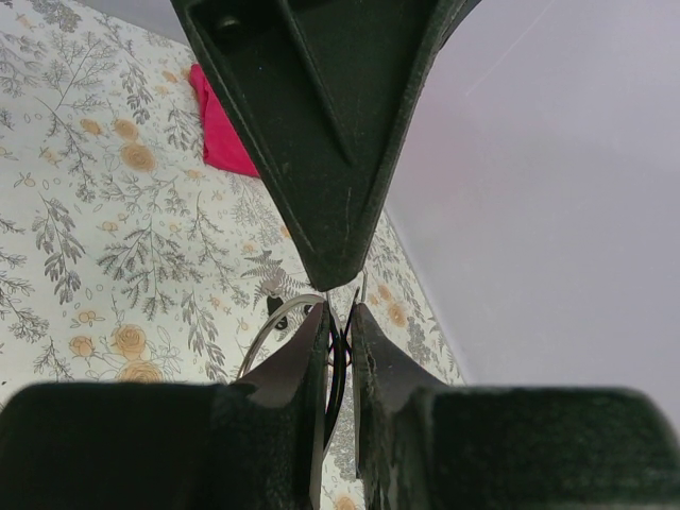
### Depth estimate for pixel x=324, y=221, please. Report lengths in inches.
Roughly 4 in

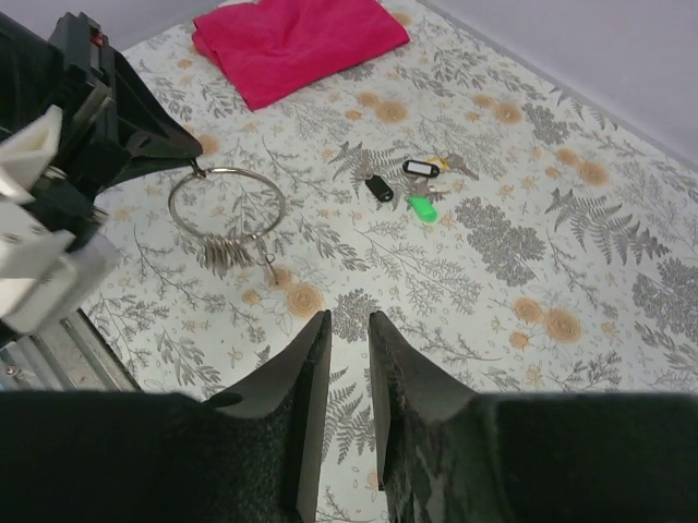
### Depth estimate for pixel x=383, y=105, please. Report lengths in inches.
Roughly 24 in

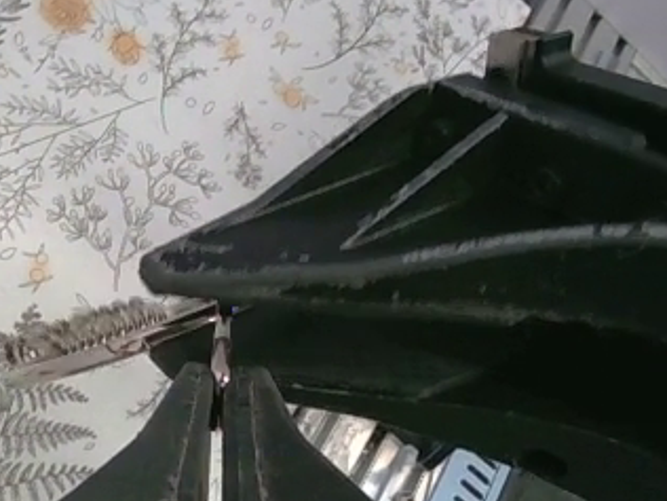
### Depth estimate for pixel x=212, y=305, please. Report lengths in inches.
Roughly 7 in

